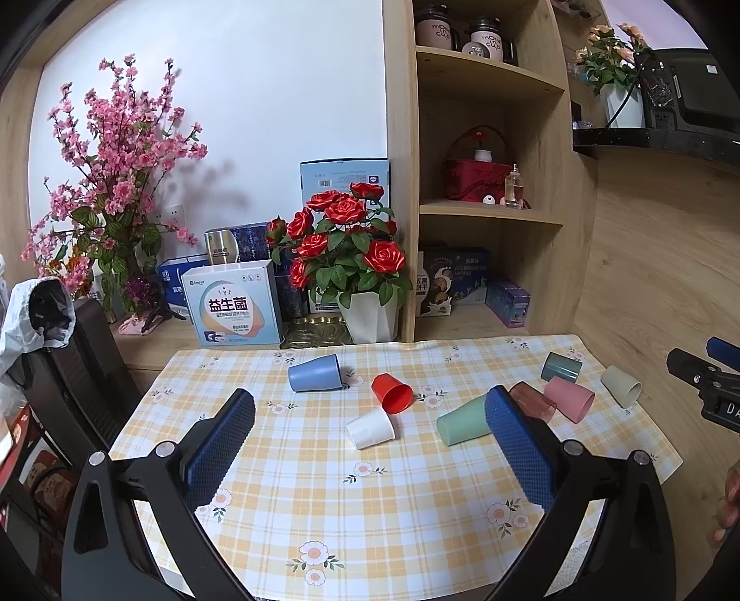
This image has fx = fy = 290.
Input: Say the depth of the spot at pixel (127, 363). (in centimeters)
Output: 68.2
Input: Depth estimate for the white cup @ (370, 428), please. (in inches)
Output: 16.9
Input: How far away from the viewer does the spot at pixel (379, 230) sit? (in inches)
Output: 22.8
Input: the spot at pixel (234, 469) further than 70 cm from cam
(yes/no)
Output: No
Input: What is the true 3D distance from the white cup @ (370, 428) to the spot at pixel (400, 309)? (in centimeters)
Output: 37.6
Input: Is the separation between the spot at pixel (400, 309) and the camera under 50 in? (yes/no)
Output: Yes
